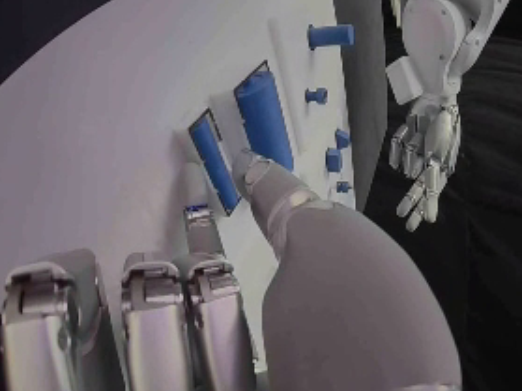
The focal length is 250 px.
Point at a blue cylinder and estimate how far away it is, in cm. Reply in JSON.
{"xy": [259, 96], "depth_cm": 14.2}
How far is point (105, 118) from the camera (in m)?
0.100
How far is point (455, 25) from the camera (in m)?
0.206
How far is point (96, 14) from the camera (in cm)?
8.5
